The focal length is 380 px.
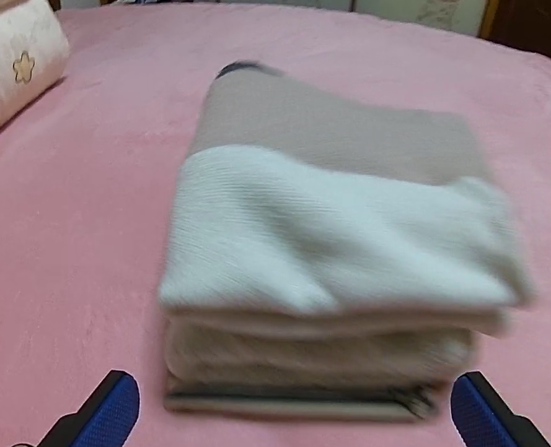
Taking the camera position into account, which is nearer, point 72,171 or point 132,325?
point 132,325

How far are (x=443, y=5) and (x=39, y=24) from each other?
185.5cm

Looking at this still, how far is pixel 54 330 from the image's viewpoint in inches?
12.40

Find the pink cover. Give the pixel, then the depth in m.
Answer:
(45,282), 0.355 m

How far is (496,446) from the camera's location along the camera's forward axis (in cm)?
7.4

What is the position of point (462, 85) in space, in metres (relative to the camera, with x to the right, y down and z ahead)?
(0.441, -0.345, 0.793)

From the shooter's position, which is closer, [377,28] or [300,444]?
[300,444]

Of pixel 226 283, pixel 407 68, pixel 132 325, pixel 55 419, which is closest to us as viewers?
pixel 226 283

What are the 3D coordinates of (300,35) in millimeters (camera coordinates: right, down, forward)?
(63, -526, 967)

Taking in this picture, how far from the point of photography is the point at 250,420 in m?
0.271

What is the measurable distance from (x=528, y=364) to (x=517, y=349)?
0.068 ft

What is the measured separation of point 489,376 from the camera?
0.294 metres

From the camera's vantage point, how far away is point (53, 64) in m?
0.615

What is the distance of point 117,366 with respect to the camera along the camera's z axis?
295mm

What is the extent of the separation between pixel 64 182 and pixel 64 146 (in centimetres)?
10.8

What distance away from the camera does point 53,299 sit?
341 mm

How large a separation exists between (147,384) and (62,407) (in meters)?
0.083

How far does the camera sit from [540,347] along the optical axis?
1.021 feet
